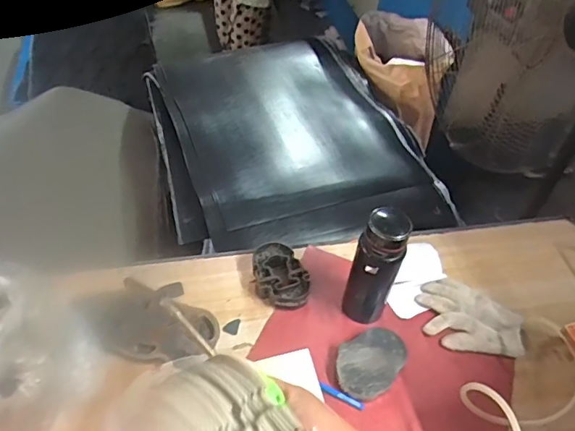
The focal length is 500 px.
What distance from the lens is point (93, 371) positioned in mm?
747

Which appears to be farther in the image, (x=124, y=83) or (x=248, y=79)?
(x=124, y=83)

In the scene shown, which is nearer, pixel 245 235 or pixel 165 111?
pixel 245 235

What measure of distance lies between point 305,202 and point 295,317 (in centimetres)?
42.2

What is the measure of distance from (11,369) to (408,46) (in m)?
1.877

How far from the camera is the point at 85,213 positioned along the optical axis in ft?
4.966

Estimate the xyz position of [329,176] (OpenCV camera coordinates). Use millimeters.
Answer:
(106, -100, 1277)

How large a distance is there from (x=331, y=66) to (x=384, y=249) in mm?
1163

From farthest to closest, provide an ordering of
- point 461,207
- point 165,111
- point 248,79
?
point 461,207 > point 248,79 > point 165,111

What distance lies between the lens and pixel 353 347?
81.1 cm

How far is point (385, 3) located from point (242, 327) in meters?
2.256

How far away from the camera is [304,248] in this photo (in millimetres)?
996

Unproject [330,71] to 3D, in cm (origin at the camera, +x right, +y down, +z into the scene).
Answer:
(14.8, -49.7, 173.2)

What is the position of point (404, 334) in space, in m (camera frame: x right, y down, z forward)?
(0.198, 0.201, 0.850)

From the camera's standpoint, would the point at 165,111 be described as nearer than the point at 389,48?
Yes

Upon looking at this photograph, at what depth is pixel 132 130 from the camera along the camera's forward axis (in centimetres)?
180.1

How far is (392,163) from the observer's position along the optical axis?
1.354 metres

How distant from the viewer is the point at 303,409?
37.7cm

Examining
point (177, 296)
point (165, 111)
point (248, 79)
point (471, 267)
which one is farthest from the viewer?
point (248, 79)

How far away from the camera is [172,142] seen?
1.398m

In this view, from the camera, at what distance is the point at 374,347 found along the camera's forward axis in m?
0.814

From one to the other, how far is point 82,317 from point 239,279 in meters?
0.270

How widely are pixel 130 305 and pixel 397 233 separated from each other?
0.462 meters
